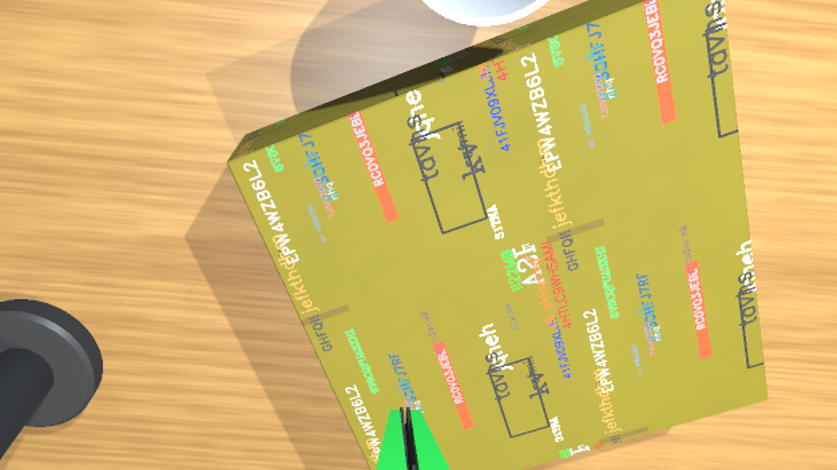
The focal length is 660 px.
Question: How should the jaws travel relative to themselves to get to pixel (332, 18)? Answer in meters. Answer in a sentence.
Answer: Pixel (332, 18) is 0.026 meters left, 0.070 meters up and 0.269 meters forward.

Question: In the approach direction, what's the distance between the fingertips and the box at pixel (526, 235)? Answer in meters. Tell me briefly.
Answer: Still 0.205 meters.

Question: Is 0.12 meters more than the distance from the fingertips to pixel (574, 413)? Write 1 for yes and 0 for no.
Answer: 0

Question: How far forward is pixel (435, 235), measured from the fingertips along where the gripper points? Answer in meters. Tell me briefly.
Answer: Looks like 0.205 meters.

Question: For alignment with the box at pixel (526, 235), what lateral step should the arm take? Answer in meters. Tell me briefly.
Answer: Roughly 0.075 meters right for the box at pixel (526, 235).

